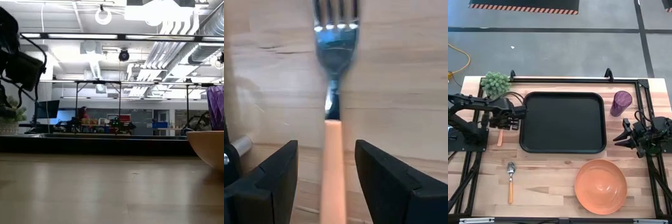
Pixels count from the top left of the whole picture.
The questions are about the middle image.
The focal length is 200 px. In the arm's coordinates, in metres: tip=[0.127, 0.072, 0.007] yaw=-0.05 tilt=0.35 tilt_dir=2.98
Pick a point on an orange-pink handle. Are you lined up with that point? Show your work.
Orange-pink handle: at (334, 176)
Where the gripper would land: (336, 138)
Gap right in the picture ≈ 0.000 m
Gap up in the picture ≈ -0.026 m
Picture right, in the arm's axes = (cos(yaw), sin(yaw)) = (cos(-0.05), sin(-0.05)) = (0.999, -0.050)
Picture up, in the arm's axes = (-sin(yaw), cos(yaw)) = (0.050, 0.999)
Move = gap right × picture right + gap up × picture up = 0.000 × (0.999, -0.050) + (-0.026) × (0.050, 0.999) = (-0.001, -0.026) m
Goal = tip + move = (0.127, 0.072) + (-0.001, -0.026) = (0.126, 0.046) m
Distance to move = √((-0.001)² + (-0.026)²) = 0.026 m
Lined up (within 0.02 m)? 0.026 ≥ 0.02, so no
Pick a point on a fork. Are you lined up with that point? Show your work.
Fork: at (332, 107)
Where the gripper would land: (336, 138)
Gap right in the picture ≈ -0.003 m
Gap up in the picture ≈ 0.019 m
Picture right, in the arm's axes = (cos(yaw), sin(yaw)) = (cos(-0.05), sin(-0.05)) = (0.999, -0.050)
Picture up, in the arm's axes = (-sin(yaw), cos(yaw)) = (0.050, 0.999)
Move = gap right × picture right + gap up × picture up = -0.003 × (0.999, -0.050) + 0.019 × (0.050, 0.999) = (-0.002, 0.019) m
Goal = tip + move = (0.127, 0.072) + (-0.002, 0.019) = (0.125, 0.091) m
Distance to move = √((-0.002)² + 0.019²) = 0.019 m
Lined up (within 0.02 m)? 0.019 < 0.02, so yes
